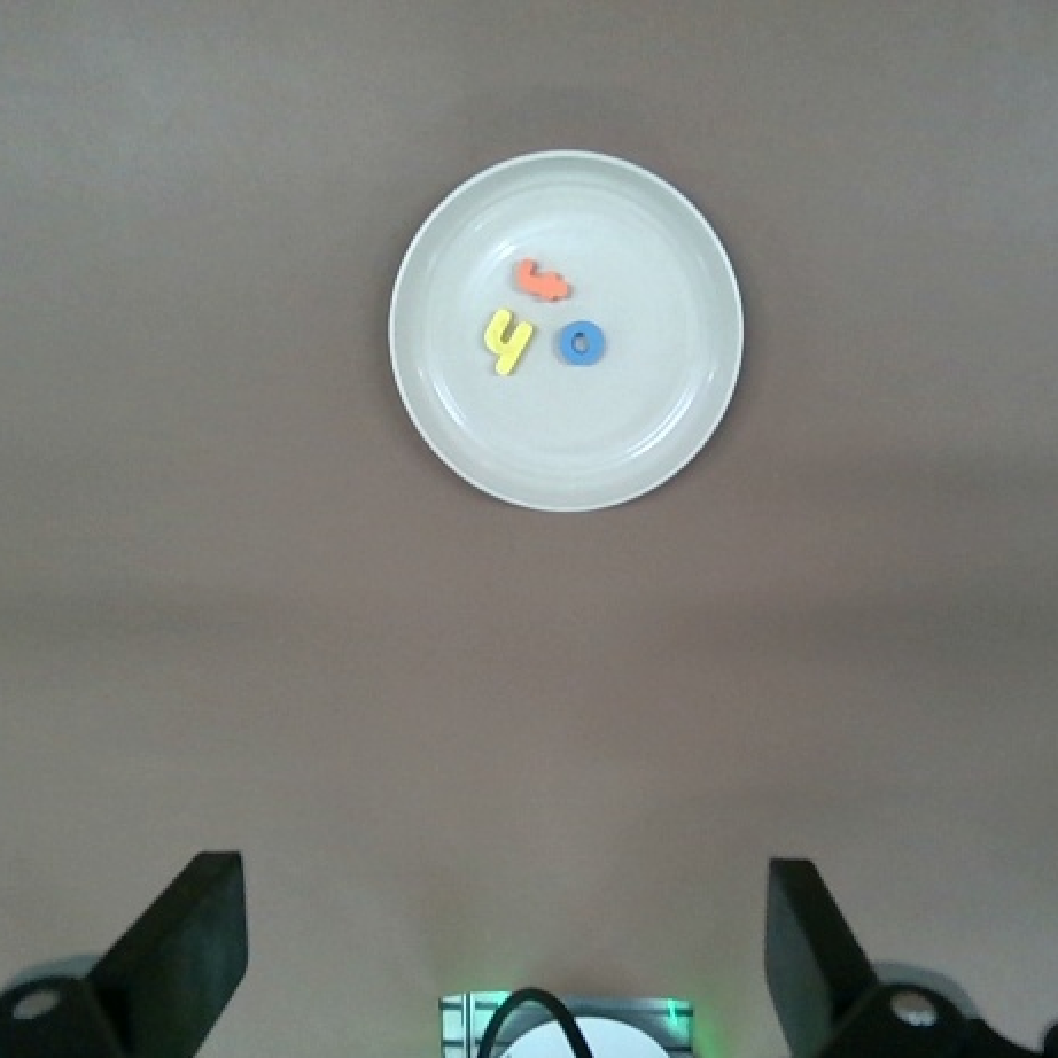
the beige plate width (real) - 7.8 inches
